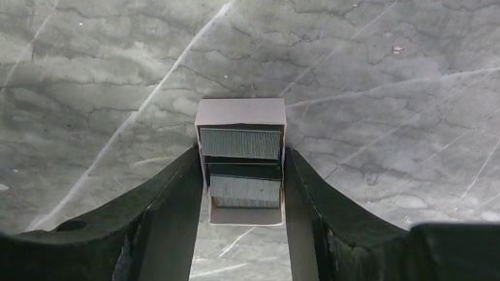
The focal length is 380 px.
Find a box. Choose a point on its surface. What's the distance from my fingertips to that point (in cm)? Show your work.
Where the fingertips would meet: at (241, 157), depth ≈ 14.9 cm
Box: at (240, 132), depth ≈ 12.5 cm
Ahead = object depth - fingertip depth = 12.5 - 14.9 = -2.4 cm
Right of the fingertips ≈ 0.1 cm
Down from the fingertips ≈ -1.1 cm
Total distance = sqrt(ahead^2 + right^2 + down^2) = sqrt((-2.4)^2 + 0.1^2 + (-1.1)^2) = 2.6 cm
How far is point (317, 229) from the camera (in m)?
0.074
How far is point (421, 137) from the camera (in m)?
0.143
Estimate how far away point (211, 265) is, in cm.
19.7
